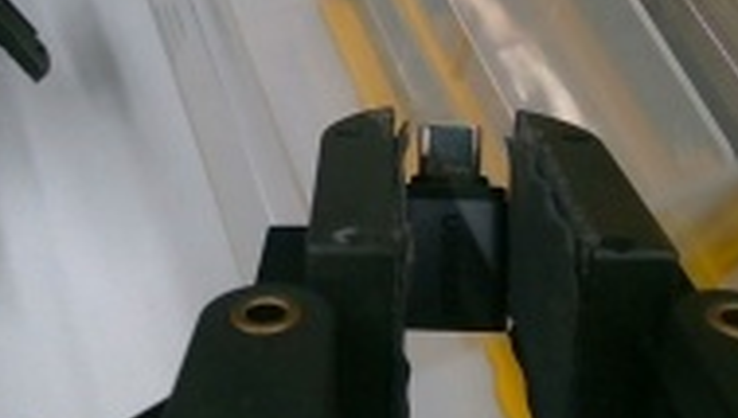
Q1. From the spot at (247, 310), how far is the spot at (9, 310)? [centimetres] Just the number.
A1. 37.8

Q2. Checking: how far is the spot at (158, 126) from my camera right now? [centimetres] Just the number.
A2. 45.5

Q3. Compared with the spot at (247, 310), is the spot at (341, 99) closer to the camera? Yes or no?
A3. no

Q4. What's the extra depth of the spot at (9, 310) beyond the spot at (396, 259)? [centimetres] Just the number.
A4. 33.5

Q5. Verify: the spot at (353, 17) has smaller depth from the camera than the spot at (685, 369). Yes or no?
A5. no

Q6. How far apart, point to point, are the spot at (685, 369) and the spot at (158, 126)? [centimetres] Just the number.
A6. 41.5

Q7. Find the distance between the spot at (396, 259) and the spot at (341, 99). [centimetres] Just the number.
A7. 39.7

